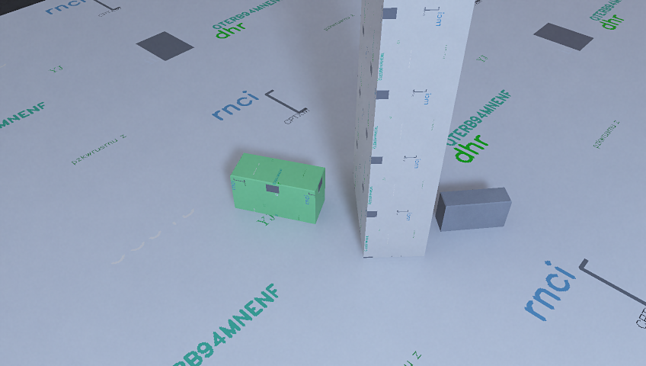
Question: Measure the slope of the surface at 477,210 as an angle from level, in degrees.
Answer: 90 degrees

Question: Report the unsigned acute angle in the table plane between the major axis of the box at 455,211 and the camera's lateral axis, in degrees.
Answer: 6 degrees

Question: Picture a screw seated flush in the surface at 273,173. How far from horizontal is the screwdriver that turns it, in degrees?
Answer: 90 degrees

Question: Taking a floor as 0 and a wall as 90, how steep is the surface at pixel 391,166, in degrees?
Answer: 90 degrees

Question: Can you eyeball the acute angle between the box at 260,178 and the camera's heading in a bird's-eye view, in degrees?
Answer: 75 degrees

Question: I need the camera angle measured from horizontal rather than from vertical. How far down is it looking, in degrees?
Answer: 43 degrees

